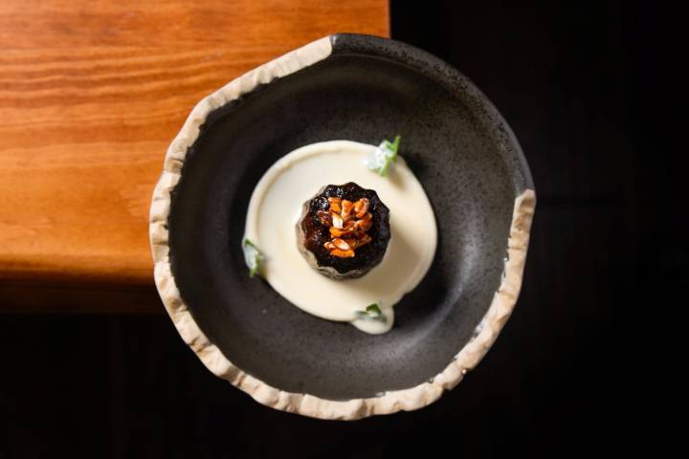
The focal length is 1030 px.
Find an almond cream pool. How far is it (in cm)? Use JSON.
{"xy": [285, 217], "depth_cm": 58.7}
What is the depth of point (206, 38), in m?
0.58
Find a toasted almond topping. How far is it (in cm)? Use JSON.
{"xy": [346, 226], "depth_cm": 54.4}
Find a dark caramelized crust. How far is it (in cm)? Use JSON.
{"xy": [323, 236], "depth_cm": 55.0}
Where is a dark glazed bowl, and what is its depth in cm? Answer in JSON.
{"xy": [366, 115], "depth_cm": 59.1}
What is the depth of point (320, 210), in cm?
55.3
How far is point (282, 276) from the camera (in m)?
0.58
